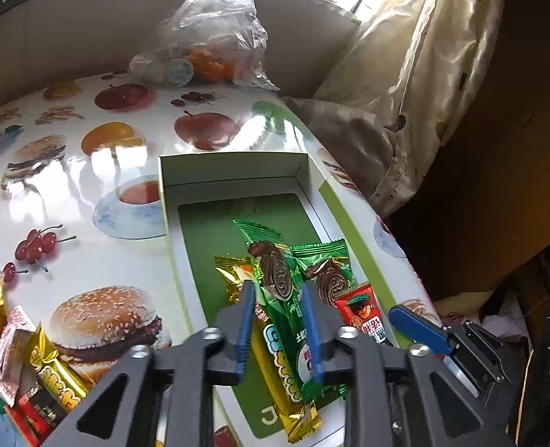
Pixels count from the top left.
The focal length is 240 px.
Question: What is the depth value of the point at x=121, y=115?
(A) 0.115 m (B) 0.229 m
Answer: (B) 0.229 m

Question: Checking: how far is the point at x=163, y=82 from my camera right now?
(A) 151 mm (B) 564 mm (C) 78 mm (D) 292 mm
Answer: (D) 292 mm

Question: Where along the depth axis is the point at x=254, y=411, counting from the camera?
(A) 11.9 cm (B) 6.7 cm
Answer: (A) 11.9 cm

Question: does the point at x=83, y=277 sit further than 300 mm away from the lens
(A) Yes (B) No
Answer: (B) No

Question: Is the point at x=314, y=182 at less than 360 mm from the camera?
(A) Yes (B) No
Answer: (A) Yes

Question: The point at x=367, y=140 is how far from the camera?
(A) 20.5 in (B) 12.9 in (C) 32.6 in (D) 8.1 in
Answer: (A) 20.5 in

